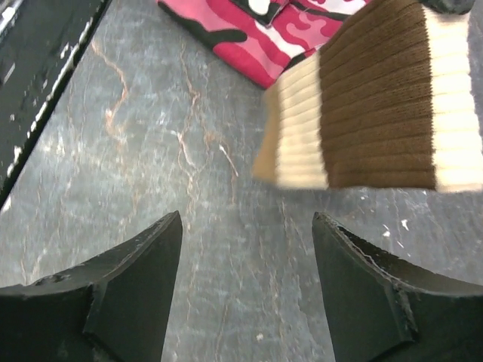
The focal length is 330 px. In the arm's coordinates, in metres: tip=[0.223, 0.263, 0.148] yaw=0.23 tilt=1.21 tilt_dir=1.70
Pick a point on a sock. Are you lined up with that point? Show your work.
Sock: pixel (373, 124)
Where the gripper would land, going straight down: (206, 249)
Offset right in the image ≈ 0.041 m
Offset up in the image ≈ 0.032 m
Image right, in the arm's axes = (cos(yaw), sin(yaw)) = (cos(0.23), sin(0.23)) = (0.974, 0.228)
Image up, in the arm's axes = (-sin(yaw), cos(yaw)) = (-0.228, 0.974)
Move = offset right × image right + offset up × image up = 0.041 × (0.974, 0.228) + 0.032 × (-0.228, 0.974) = (0.033, 0.041) m
Target = tip + move = (0.223, 0.263) + (0.033, 0.041) = (0.256, 0.304) m
Length of the move = √(0.033² + 0.041²) = 0.053 m
Lined up (within 0.02 m)? 0.053 ≥ 0.02, so no
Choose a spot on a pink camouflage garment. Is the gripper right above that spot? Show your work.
Pink camouflage garment: pixel (262, 34)
Where the gripper would land, going straight down: (206, 249)
Offset right in the image ≈ 0.043 m
Offset up in the image ≈ 0.210 m
Image right, in the arm's axes = (cos(yaw), sin(yaw)) = (cos(0.23), sin(0.23)) = (0.974, 0.228)
Image up, in the arm's axes = (-sin(yaw), cos(yaw)) = (-0.228, 0.974)
Move = offset right × image right + offset up × image up = 0.043 × (0.974, 0.228) + 0.210 × (-0.228, 0.974) = (-0.006, 0.214) m
Target = tip + move = (0.223, 0.263) + (-0.006, 0.214) = (0.217, 0.477) m
Length of the move = √((-0.006)² + 0.214²) = 0.214 m
Lined up (within 0.02 m)? 0.214 ≥ 0.02, so no
